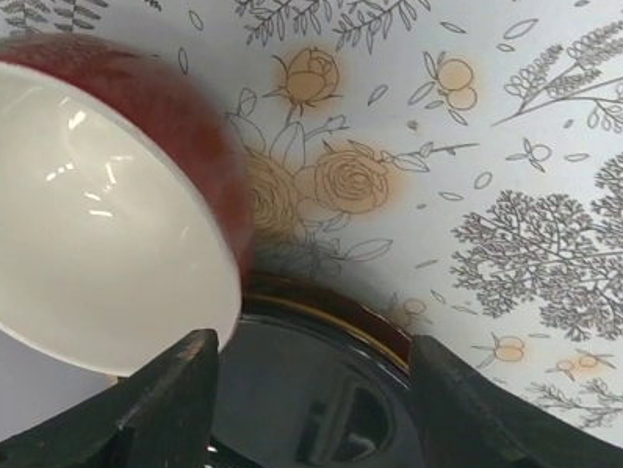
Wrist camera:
the dark plate @ (315, 420) depth value ... 271 mm.
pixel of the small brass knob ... No small brass knob in view.
the spot at pixel (326, 97) depth (from camera) ... 200 mm.
dark red bowl position in the image ... (64, 226)
